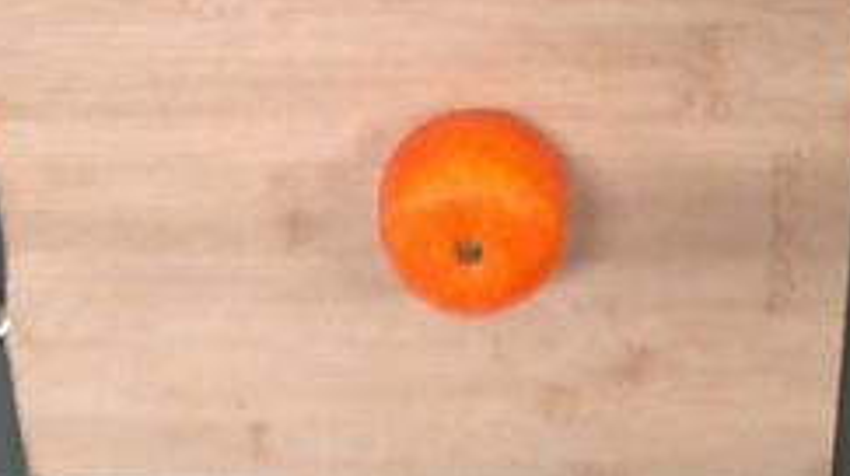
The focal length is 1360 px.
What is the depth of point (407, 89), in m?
0.50
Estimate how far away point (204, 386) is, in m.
0.55
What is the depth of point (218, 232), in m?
0.52
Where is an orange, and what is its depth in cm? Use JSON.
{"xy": [473, 201], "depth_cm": 45.4}
